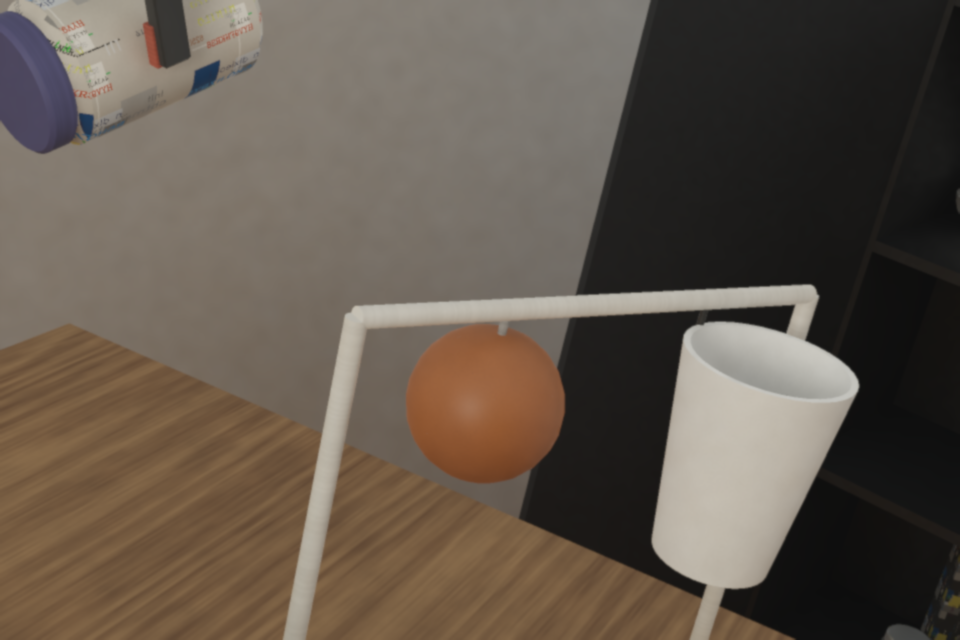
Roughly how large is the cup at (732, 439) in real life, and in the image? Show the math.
Real span ≈ 11.7 cm
Edges: (671, 566), (784, 334)
Span in the image = √((784 − 671)² + (566 − 334)²) = 258 px
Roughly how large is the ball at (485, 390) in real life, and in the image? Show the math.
Real span ≈ 6.5 cm
Edges: (485, 324), (485, 483)
Span in the image = 483 − 324 = 159 px
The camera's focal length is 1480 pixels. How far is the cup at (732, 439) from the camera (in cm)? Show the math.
Distance = focal length × real span ÷ span in the image = 1480 × 11.7 ÷ 258 = 67.1 cm
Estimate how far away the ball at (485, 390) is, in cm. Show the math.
Distance = focal length × real span ÷ span in the image = 1480 × 6.5 ÷ 159 = 60.5 cm
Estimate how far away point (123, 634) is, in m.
0.88
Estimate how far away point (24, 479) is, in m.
1.01
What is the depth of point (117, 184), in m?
2.58
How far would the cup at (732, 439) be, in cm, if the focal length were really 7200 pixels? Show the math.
Distance = focal length × real span ÷ span in the image = 7200 × 11.7 ÷ 258 = 326.5 cm
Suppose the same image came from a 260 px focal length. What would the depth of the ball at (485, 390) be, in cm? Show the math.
Distance = focal length × real span ÷ span in the image = 260 × 6.5 ÷ 159 = 10.6 cm
